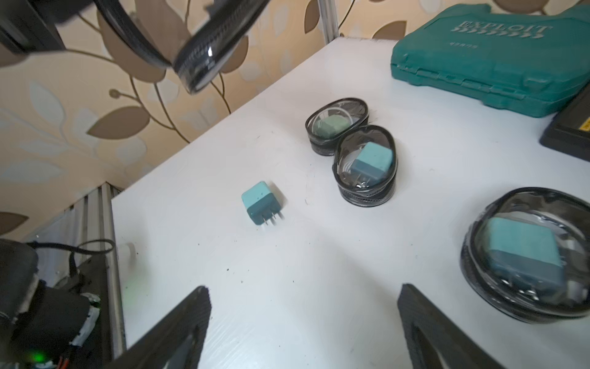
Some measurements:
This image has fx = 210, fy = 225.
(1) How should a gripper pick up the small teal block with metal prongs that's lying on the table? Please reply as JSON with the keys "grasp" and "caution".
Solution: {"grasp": "Hold it gently by opposite sides of its teal body", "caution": "Avoid squeezing or bending the metal prongs"}
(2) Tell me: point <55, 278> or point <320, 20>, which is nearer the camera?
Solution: point <55, 278>
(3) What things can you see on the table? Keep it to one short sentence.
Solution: I can see a teal block with prongs, three clear containers with black rims and teal items inside, a green case, and part of a black object at the right edge.
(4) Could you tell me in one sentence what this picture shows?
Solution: A robot's or hand-held gripper's view of a white table holding a small teal block with metal prongs, three clear black-rimmed containers with teal items inside, and a green plastic case, with leaf-patterned wallpaper behind.
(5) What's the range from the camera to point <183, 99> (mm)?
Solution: 509
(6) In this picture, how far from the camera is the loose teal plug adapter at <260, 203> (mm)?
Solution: 275
